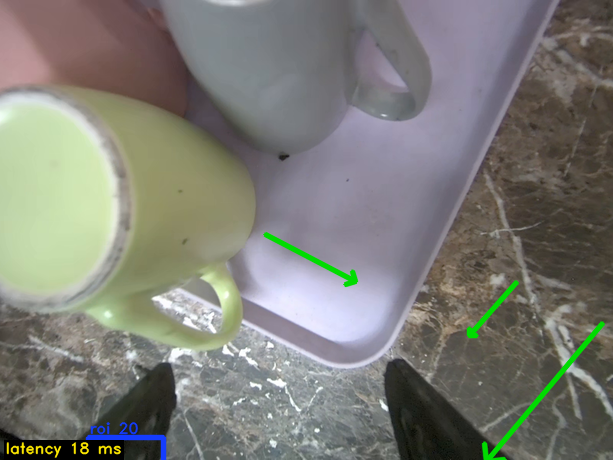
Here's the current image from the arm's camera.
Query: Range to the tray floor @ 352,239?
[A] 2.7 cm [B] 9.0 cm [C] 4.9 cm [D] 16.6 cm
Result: [D] 16.6 cm
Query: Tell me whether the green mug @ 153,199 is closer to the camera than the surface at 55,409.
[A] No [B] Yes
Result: [B] Yes
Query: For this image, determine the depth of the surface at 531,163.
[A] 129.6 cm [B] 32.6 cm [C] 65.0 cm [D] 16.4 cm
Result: [D] 16.4 cm
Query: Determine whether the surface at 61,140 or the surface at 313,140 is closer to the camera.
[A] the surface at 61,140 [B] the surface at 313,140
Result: [A] the surface at 61,140
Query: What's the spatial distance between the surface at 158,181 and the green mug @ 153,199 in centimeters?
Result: 0.6 cm
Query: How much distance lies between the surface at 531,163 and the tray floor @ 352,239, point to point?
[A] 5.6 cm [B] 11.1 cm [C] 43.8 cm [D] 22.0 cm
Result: [B] 11.1 cm
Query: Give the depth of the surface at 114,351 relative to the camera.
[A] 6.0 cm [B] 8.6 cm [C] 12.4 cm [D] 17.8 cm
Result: [D] 17.8 cm
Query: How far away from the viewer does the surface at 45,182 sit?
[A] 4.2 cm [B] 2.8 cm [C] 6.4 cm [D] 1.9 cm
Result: [C] 6.4 cm
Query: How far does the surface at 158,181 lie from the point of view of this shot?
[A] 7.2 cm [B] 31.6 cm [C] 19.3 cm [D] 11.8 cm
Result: [A] 7.2 cm
